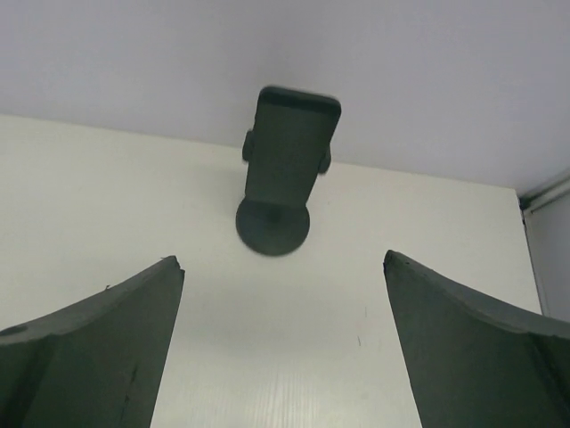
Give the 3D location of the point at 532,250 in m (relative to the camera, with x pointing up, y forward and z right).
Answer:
(-0.056, 0.618, 0.442)

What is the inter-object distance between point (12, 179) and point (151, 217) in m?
0.21

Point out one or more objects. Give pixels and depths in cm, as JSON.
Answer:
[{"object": "phone", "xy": [289, 152], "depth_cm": 33.8}]

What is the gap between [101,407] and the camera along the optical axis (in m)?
0.08

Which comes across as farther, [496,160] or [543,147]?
[496,160]

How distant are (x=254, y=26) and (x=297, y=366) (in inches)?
16.44

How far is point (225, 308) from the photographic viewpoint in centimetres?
47.6

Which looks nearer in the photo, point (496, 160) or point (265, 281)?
point (265, 281)

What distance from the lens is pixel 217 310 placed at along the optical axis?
47.3 cm

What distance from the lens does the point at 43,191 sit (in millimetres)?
505

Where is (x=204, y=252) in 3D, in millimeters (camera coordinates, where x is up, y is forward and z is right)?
(-49, 503, -118)

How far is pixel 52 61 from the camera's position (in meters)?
0.45

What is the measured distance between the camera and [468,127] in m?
0.49

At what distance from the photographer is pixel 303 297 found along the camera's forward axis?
497 millimetres

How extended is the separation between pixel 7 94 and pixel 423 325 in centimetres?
64.2

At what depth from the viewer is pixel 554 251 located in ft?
1.92

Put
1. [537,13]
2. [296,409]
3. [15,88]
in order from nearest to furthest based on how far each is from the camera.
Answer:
[537,13]
[296,409]
[15,88]

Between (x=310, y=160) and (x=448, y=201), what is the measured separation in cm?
36.4
